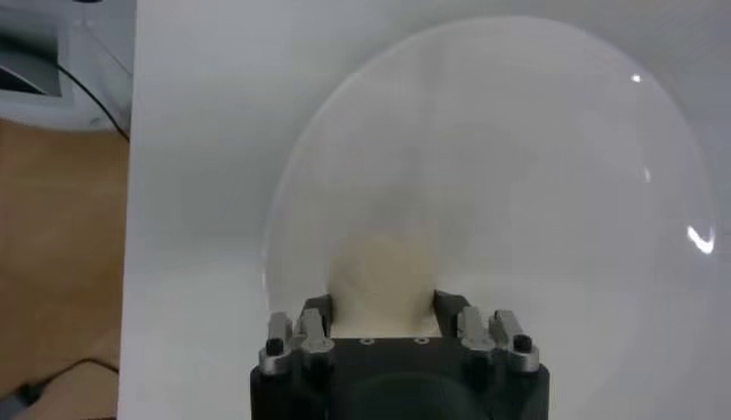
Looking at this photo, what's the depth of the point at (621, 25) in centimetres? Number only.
26.4
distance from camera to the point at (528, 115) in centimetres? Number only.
24.9
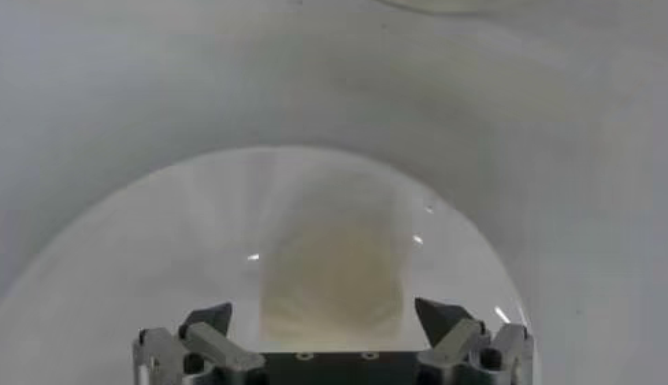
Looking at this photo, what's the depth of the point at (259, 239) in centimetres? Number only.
23.8
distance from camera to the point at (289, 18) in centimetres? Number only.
25.7
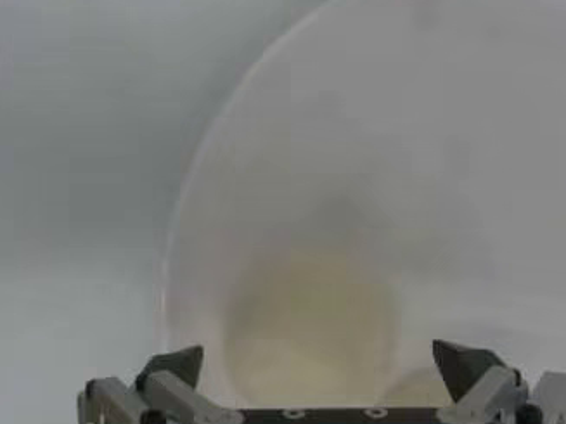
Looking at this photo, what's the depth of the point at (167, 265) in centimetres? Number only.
24.4
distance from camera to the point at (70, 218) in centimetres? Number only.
26.0
